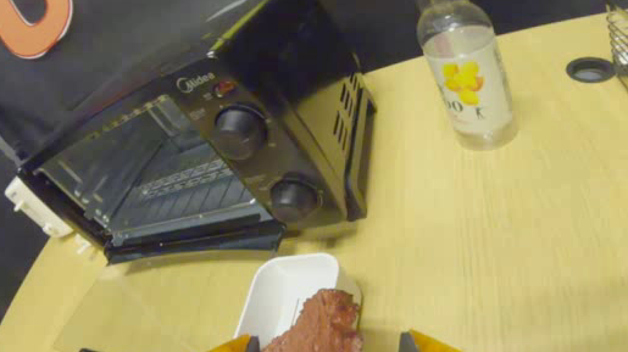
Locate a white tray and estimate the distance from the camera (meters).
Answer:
(287, 295), 0.267 meters

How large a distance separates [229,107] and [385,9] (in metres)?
0.401

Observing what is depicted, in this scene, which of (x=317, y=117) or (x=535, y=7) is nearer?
(x=317, y=117)

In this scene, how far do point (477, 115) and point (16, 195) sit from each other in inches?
29.14

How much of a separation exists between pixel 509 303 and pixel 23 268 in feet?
3.780

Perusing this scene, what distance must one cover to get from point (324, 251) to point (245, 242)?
6.6 cm

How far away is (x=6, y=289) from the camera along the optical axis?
79.5cm

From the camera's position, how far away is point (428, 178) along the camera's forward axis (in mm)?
313

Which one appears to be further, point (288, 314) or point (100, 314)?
point (100, 314)

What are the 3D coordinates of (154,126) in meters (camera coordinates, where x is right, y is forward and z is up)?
(-0.233, 0.534, 0.084)

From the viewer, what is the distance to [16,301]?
0.565 meters

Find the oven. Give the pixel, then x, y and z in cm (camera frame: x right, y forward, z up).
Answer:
[220,143], at (-6.1, 24.7, 2.4)

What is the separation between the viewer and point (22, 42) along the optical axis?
0.626 m

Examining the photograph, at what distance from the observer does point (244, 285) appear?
31.2 centimetres

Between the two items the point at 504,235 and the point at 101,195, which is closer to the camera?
the point at 504,235

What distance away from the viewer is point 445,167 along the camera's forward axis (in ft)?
1.023

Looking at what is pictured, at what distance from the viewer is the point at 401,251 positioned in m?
0.268

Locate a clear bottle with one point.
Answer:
(466, 51)

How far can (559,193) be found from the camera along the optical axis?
0.770 ft

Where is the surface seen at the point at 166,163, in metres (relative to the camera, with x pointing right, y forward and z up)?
(-0.202, 0.510, 0.020)
